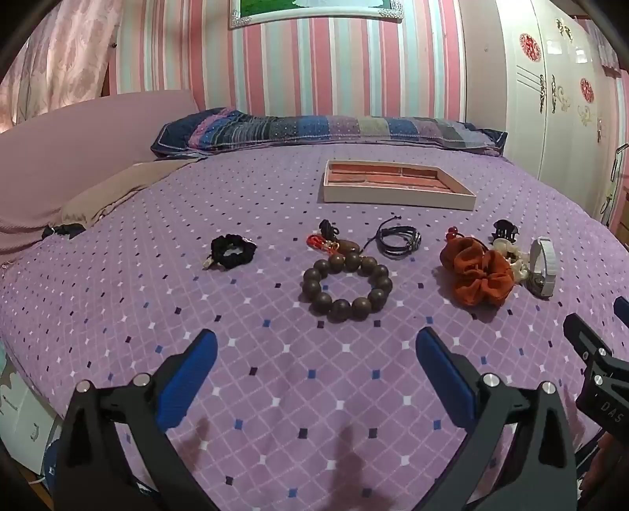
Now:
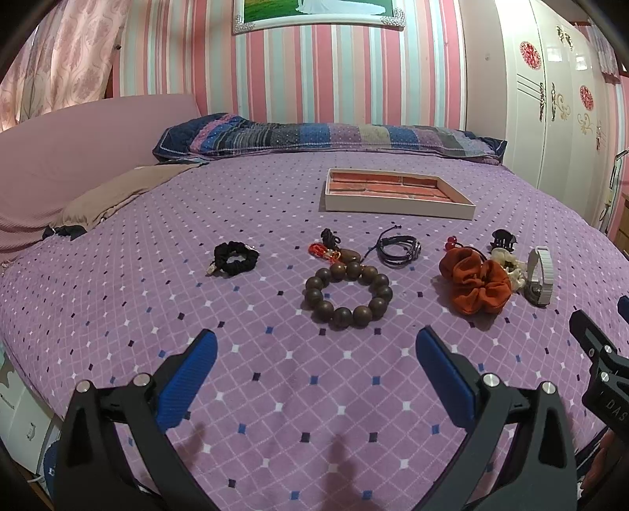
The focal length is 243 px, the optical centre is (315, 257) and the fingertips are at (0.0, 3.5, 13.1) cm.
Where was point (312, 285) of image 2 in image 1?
[310, 277]
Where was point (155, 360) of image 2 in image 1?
[152, 356]
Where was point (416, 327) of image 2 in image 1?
[417, 319]
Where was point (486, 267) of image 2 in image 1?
[488, 258]
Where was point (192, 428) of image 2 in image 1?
[189, 424]
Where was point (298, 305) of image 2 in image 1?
[296, 297]
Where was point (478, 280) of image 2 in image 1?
[480, 271]
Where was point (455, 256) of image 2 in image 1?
[456, 247]
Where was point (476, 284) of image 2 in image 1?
[478, 275]
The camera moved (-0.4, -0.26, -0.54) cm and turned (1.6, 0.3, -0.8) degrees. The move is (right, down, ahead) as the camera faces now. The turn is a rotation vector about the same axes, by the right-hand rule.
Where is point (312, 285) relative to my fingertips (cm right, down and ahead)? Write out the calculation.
Match in image 1: (310, 277)
Lens distortion: small
Corrected for the turn = (310, 277) rotated by (-1.6, -0.3, 0.8) degrees = (308, 284)
Shift in x = 308 - 312 = -4 px, too small to triangulate
Estimated depth: about 26.0 cm
Right of the camera = (x - centre x) * depth / focal length = (312 - 315) * 26.0 / 243 = -0.3 cm
Down from the camera = (y - centre y) * depth / focal length = (285 - 257) * 26.0 / 243 = 3.0 cm
Offset = (right, down, depth) - fingertips = (-0.3, 3.0, 26.0) - (0.0, 3.5, 13.1) = (-0.3, -0.5, 12.9) cm
Between the fingers? no
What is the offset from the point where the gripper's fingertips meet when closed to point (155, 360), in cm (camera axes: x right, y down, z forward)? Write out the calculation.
Match in image 1: (152, 356)
Lens distortion: too large to triangulate
Estimated depth: about 18.8 cm
Right of the camera: about -15.9 cm
Down from the camera: about 10.3 cm
Offset = (right, down, depth) - fingertips = (-15.9, 10.3, 18.8) - (0.0, 3.5, 13.1) = (-15.9, 6.8, 5.7) cm
Between the fingers? no
